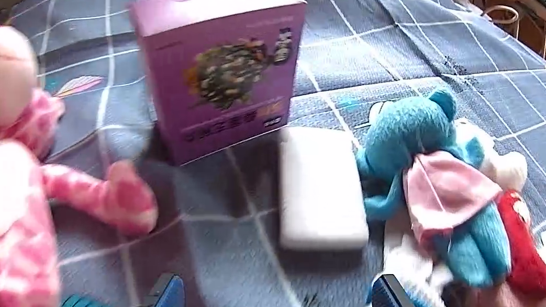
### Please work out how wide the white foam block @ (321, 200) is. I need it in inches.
I'd put it at 2.2 inches.

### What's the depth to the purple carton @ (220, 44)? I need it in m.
0.171 meters or so.

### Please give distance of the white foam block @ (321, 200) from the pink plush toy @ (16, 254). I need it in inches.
approx 7.4 inches

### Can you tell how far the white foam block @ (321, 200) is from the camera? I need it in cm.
It's 21.1 centimeters away.

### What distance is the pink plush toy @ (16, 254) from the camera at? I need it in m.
It's about 0.122 meters away.

